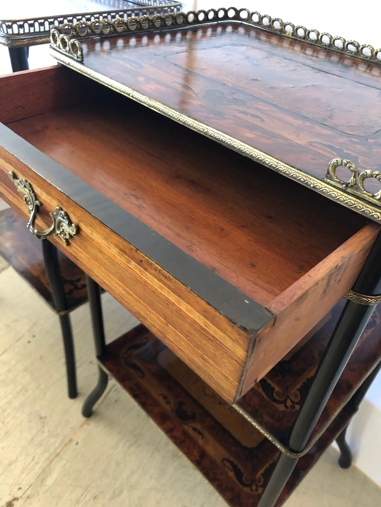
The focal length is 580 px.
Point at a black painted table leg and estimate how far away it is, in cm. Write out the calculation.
Location: (60, 308)
Edge pixels: (46, 239), (75, 396)
Span in the image = sqrt((75 - 46)^2 + (396 - 239)^2) = 160 px
Physical span: about 32.2 cm
Depth = focal length * physical span / span in the image = 580 * 32.2 / 160 = 116.7 cm
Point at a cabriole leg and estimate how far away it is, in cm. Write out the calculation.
Location: (98, 344)
Edge pixels: (89, 417), (96, 283)
Span in the image = sqrt((96 - 89)^2 + (417 - 283)^2) = 134 px
Physical span: about 26.7 cm
Depth = focal length * physical span / span in the image = 580 * 26.7 / 134 = 115.6 cm
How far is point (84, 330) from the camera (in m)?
1.517
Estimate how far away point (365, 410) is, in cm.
124.7
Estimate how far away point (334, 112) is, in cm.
90.3
